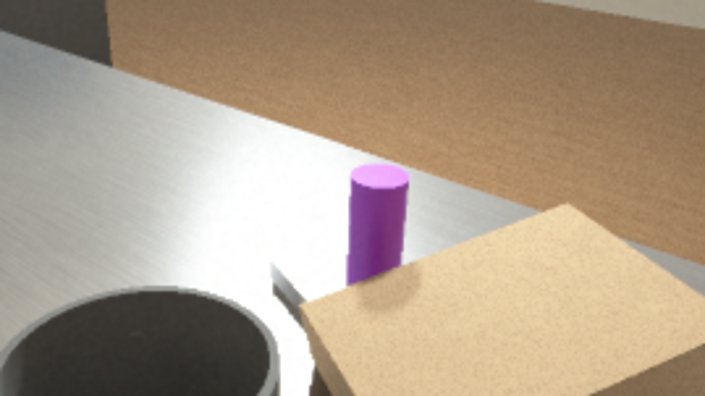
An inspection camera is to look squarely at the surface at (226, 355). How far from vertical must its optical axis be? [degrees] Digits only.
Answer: 90
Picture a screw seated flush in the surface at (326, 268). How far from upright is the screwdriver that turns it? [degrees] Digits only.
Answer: 0
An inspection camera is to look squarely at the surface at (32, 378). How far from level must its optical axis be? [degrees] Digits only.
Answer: 0
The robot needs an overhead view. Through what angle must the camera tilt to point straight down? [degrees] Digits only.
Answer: 64
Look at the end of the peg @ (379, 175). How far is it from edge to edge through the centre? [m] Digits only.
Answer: 0.031
